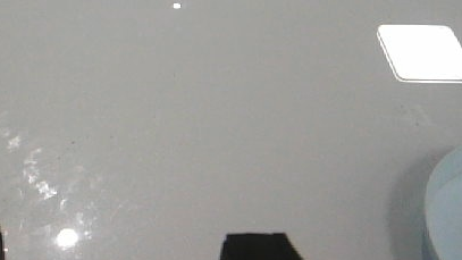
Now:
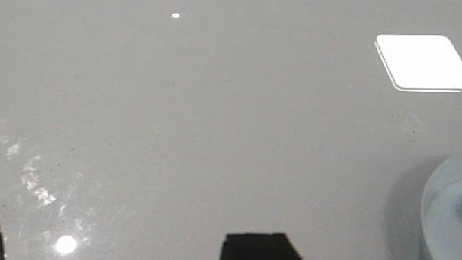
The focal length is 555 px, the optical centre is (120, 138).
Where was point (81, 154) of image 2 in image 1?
[81, 148]
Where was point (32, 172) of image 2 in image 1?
[33, 165]
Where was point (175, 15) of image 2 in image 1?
[176, 5]
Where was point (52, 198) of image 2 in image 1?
[53, 191]
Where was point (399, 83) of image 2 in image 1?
[401, 74]
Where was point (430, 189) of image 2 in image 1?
[434, 182]
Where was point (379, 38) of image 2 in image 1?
[381, 28]
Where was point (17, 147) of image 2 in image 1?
[18, 140]
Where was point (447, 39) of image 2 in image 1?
[450, 29]
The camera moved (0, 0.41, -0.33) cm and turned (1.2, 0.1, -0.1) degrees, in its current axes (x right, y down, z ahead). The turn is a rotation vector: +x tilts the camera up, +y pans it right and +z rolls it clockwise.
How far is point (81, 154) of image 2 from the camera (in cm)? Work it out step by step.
Match in image 1: (81, 148)
Lens distortion: small
Corrected for the turn = (81, 148) rotated by (-1.2, -0.1, 0.1) degrees = (80, 160)
Shift in y = 160 - 154 = 6 px, too small to triangulate
Depth by eye ≈ 43.2 cm
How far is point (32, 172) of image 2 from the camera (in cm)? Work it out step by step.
Match in image 1: (33, 165)
Lens distortion: small
Corrected for the turn = (33, 165) rotated by (-1.2, -0.1, 0.1) degrees = (32, 177)
Shift in y = 177 - 172 = 5 px, too small to triangulate
Depth by eye ≈ 42.0 cm
